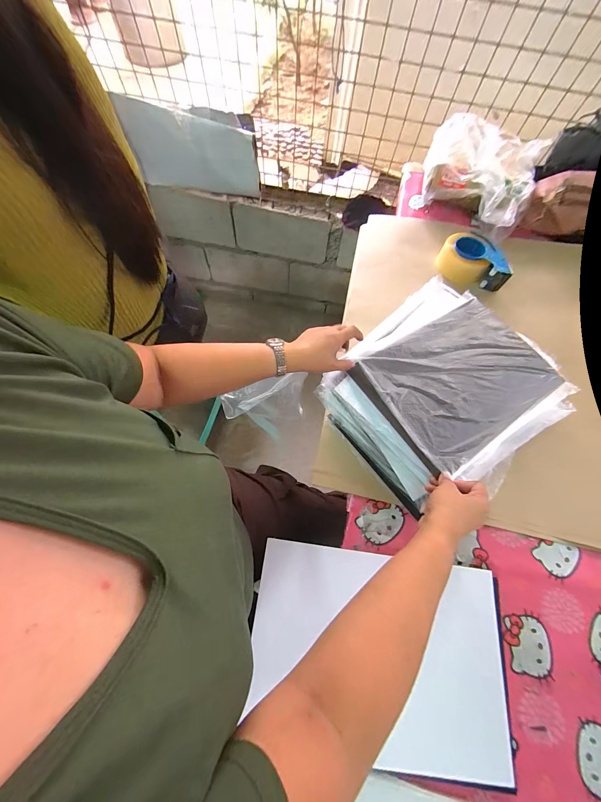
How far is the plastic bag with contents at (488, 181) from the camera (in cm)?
77.5
